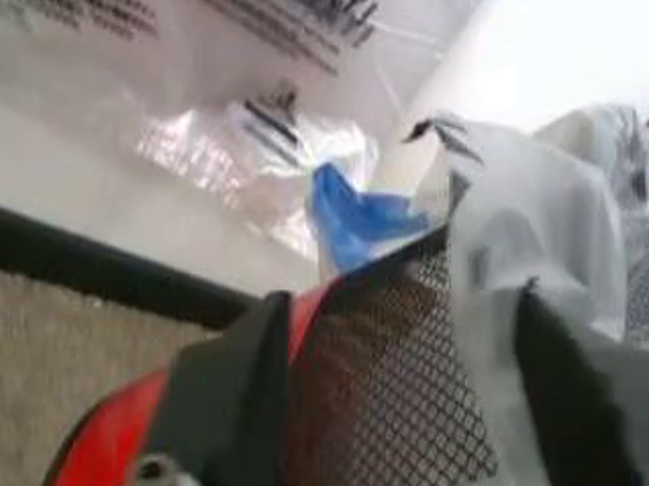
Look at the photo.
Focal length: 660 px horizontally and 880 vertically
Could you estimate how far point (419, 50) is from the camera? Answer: 42.9 cm
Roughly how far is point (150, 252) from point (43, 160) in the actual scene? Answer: 12.3 cm
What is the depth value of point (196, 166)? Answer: 42.6 cm
